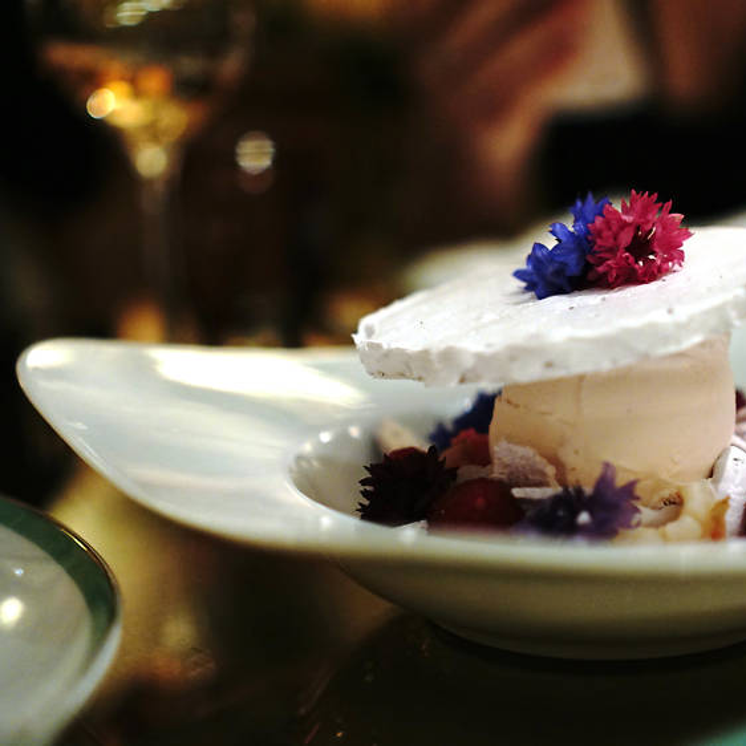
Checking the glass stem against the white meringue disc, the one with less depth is the white meringue disc.
